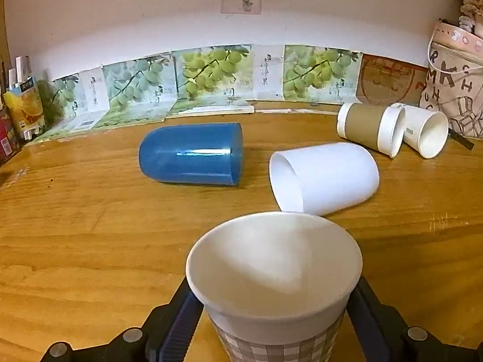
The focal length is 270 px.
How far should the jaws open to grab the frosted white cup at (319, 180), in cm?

Approximately 6.0 cm.

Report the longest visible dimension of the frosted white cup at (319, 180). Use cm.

10.4 cm.

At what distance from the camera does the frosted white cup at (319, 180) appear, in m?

Depth: 0.223 m.

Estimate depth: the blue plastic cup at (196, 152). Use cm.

Approximately 24.7 cm.

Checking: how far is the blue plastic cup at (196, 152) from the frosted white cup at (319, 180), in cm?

About 11.7 cm apart.

